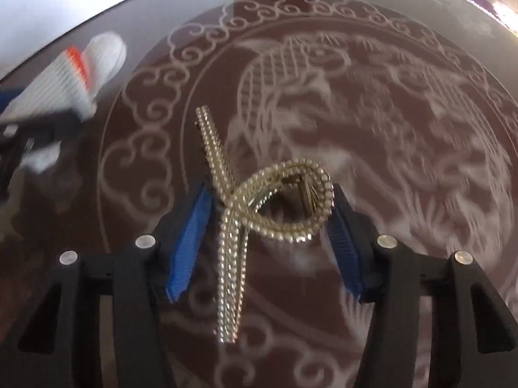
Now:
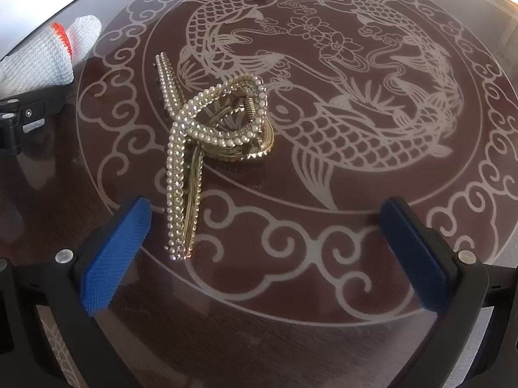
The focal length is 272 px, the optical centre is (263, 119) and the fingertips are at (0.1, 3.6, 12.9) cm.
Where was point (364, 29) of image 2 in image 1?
[436, 124]
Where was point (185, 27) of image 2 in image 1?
[236, 88]
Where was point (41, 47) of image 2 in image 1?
[54, 80]
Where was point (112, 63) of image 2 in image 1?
[145, 118]
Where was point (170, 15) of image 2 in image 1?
[220, 63]
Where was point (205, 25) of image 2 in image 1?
[261, 89]
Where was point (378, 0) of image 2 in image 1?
[451, 79]
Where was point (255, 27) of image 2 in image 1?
[320, 106]
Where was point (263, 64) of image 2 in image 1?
[326, 163]
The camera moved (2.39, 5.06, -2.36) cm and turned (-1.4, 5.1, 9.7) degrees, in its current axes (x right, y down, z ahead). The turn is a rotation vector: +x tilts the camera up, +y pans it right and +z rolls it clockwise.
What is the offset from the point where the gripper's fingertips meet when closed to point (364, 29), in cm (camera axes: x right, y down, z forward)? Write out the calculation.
Same point in image 1: (436, 124)
Lens distortion: too large to triangulate
Estimated depth ≈ 19.3 cm
Right of the camera ≈ 7.8 cm
Down from the camera ≈ -7.1 cm
Offset = (right, down, depth) - fingertips = (7.8, -7.1, 19.3) - (0.1, 3.6, 12.9) = (7.7, -10.7, 6.4) cm
Would closing now pinch that exact spot? no
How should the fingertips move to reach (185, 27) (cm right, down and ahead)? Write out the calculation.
Same point in image 1: (236, 88)
Lens distortion: too large to triangulate
Estimated depth ≈ 19.3 cm
Right of the camera ≈ -6.0 cm
Down from the camera ≈ -7.0 cm
Offset = (right, down, depth) - fingertips = (-6.0, -7.0, 19.3) - (0.1, 3.6, 12.9) = (-6.1, -10.6, 6.4) cm
Would closing now pinch that exact spot? no
